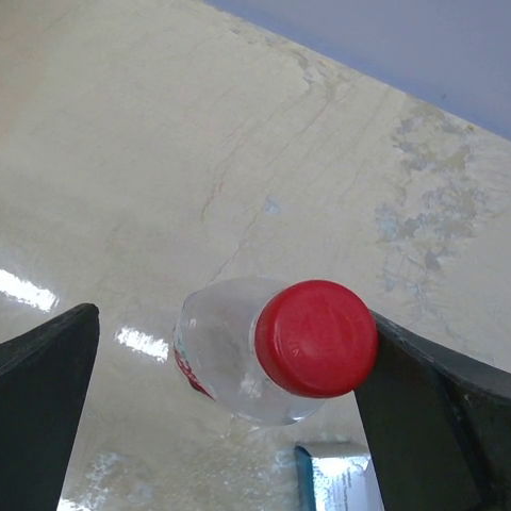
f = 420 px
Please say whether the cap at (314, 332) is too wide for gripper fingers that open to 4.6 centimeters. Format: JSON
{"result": false}
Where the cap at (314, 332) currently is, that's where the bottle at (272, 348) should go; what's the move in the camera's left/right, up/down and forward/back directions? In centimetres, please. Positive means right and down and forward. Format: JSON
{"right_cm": 1.1, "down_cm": -0.4, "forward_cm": 0.1}
